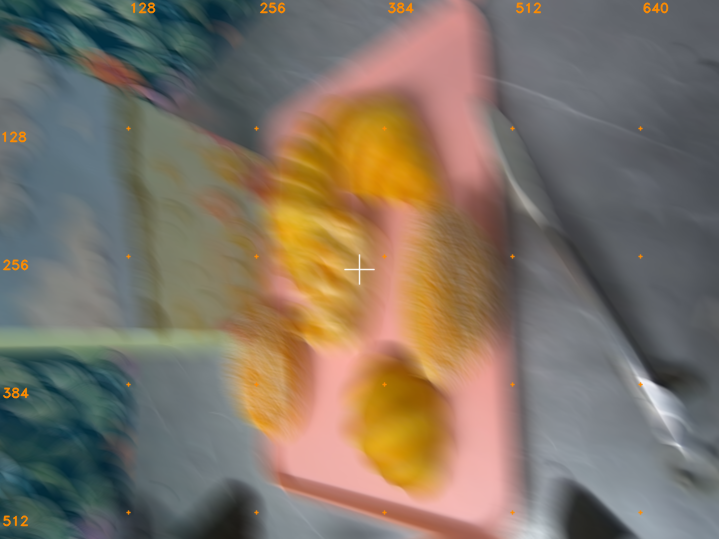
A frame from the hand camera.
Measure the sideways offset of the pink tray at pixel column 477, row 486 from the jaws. right by 2.1 in
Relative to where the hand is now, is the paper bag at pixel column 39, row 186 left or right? left
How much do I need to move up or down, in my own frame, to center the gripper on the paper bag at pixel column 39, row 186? up by 1.6 in
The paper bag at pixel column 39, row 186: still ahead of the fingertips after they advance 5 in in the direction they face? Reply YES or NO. YES
